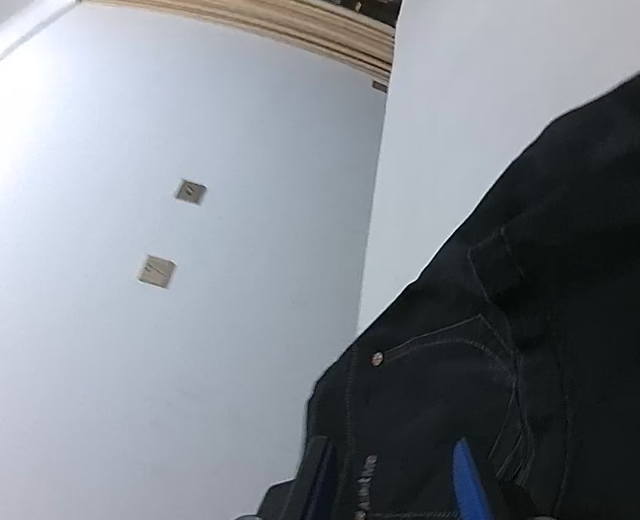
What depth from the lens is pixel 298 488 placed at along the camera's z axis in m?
0.086

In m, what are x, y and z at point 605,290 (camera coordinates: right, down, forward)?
(0.106, 0.008, 0.134)

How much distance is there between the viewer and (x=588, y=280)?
14.3cm

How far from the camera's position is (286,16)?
2.304 metres

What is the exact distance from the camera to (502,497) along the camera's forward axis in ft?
0.229

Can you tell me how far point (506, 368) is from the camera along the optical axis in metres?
0.182

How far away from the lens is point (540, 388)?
0.151 m

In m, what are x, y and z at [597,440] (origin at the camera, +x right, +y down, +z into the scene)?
(0.096, 0.061, 0.115)

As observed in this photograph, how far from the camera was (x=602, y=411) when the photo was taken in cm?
11.8

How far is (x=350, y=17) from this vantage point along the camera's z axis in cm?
238.3

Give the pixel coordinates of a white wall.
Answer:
(82, 275)

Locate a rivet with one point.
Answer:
(377, 358)
